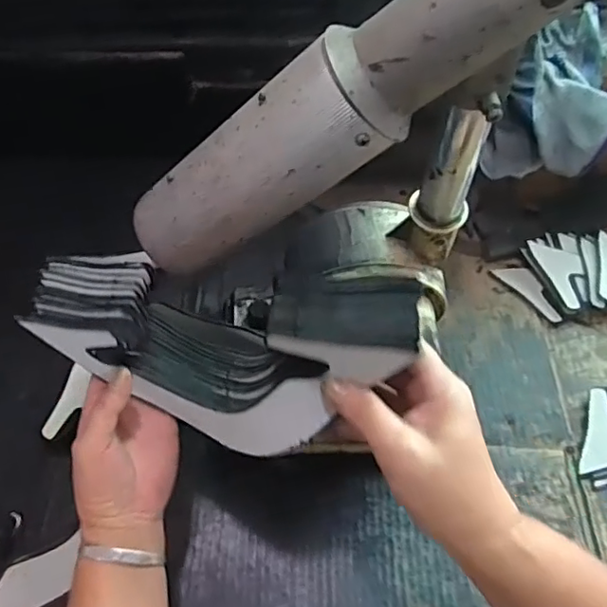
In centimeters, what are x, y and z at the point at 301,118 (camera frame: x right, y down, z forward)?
(-0.2, -9.1, 27.5)

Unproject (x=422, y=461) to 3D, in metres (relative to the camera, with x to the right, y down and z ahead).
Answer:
(0.061, 0.083, 0.335)

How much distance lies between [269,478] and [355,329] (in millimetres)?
285

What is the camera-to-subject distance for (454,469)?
334 millimetres

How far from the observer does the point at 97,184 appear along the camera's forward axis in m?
0.644

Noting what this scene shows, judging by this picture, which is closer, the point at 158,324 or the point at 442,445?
the point at 442,445

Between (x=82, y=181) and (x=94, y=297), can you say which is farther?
(x=82, y=181)

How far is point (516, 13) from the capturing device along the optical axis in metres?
0.234

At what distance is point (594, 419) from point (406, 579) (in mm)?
234

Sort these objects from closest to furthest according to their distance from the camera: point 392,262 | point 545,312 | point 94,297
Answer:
point 94,297
point 392,262
point 545,312

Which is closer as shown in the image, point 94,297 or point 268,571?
point 94,297

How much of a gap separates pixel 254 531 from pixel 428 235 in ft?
1.041

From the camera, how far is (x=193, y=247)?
0.339 metres

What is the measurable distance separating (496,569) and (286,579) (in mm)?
255

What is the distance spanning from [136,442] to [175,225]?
184 mm

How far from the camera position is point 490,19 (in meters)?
0.236

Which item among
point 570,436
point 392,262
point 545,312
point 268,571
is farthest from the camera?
point 545,312

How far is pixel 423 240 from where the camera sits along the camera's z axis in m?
0.438

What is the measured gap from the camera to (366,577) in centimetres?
53.9

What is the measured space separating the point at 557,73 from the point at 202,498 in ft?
1.739

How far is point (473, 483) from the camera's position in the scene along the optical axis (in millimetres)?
336

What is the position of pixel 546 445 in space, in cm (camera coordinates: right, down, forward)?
(22.3, 12.9, 59.8)

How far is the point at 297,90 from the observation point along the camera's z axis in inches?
10.75
